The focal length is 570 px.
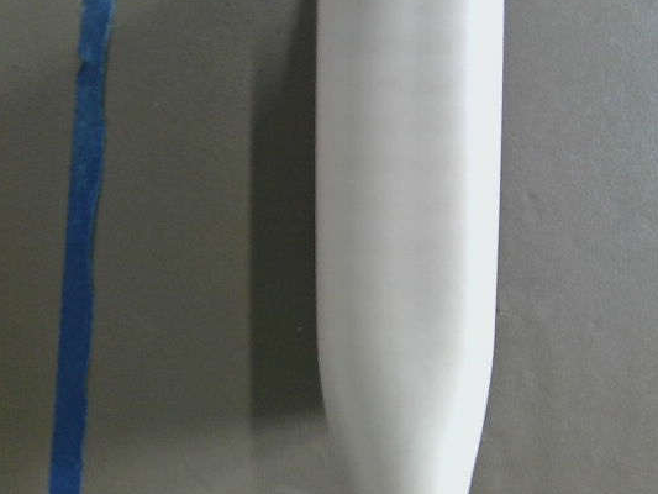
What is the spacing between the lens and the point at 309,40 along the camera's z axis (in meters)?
0.178

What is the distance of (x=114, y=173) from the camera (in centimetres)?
17.8

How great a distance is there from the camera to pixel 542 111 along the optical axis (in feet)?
0.588

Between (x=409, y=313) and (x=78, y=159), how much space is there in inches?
4.95

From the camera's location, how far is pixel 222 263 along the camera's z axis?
0.590ft

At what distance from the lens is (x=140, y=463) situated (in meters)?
0.182

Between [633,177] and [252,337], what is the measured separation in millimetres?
132

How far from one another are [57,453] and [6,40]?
0.129m

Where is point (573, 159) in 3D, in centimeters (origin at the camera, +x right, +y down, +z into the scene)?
(7.8, -2.8, 18.0)

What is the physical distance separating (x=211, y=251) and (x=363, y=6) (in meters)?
0.098

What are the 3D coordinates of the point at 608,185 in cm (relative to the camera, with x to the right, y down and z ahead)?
(9.0, -2.0, 18.0)

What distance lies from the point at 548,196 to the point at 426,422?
4.24 inches

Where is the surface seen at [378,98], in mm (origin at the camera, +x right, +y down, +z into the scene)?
(9, -27, 103)

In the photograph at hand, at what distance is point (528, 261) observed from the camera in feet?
0.593

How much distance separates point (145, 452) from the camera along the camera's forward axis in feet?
0.596

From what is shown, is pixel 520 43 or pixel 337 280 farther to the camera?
pixel 520 43

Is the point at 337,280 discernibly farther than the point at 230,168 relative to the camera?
No

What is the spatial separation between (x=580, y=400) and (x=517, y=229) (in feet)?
0.195

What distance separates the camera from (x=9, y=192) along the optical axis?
178mm

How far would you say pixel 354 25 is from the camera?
0.105 metres
